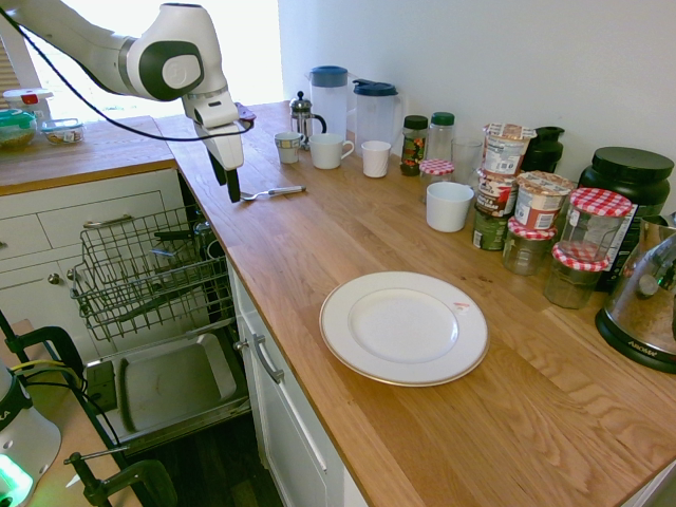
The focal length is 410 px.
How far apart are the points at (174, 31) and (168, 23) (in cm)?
1.3
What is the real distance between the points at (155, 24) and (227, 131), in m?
0.182
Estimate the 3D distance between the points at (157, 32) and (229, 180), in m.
0.268
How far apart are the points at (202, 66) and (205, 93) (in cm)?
5.2
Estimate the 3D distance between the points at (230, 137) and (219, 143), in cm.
2.2
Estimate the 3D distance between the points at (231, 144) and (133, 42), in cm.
20.0
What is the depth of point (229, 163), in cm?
72.7
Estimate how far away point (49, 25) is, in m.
0.565
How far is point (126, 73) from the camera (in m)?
0.610
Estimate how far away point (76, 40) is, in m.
0.605
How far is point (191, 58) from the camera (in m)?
0.632
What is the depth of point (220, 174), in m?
0.880
